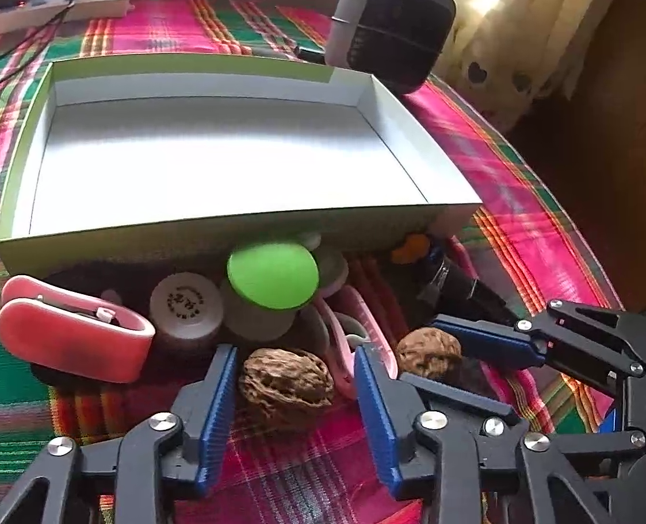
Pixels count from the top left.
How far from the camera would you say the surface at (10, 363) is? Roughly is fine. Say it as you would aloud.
Nine centimetres

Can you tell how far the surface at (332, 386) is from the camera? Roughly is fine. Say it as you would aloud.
Eleven centimetres

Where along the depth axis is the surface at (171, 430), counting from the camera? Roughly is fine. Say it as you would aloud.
Seven centimetres

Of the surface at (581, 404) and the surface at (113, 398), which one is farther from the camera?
The surface at (581, 404)

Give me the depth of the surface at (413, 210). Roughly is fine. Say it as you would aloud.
Seventeen centimetres

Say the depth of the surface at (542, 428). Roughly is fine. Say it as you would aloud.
Sixteen centimetres

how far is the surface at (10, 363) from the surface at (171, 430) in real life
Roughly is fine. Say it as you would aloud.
Eight centimetres

